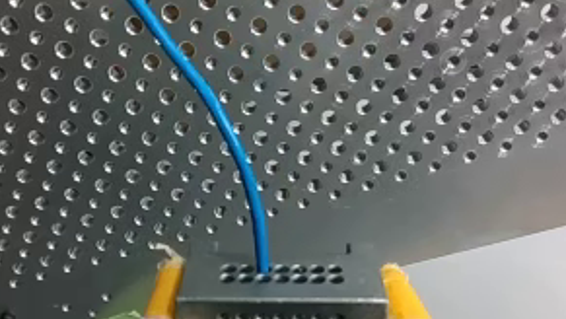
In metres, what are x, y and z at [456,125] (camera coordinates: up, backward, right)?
(0.019, -0.330, 0.096)

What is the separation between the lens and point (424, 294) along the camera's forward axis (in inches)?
15.44

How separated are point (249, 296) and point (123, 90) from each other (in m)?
0.233

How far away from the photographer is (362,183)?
0.348m

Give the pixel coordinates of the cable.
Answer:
[220,115]

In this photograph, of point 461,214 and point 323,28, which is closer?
point 323,28

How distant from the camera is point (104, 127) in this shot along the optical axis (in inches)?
12.91

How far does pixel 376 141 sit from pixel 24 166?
204mm

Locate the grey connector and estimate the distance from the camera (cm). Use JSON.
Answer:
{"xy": [279, 294], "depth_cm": 10.9}

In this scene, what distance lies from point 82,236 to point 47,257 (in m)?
0.031

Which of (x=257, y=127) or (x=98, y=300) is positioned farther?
(x=98, y=300)

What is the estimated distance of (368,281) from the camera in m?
0.112

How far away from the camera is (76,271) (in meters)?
0.379

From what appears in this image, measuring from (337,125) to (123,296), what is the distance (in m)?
0.188

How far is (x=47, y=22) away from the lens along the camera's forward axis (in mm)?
300

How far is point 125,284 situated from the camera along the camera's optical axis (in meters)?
0.385

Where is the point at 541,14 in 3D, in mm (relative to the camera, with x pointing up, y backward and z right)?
(73, -303, 130)

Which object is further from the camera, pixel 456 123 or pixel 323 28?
pixel 456 123

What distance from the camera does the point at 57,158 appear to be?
0.338m
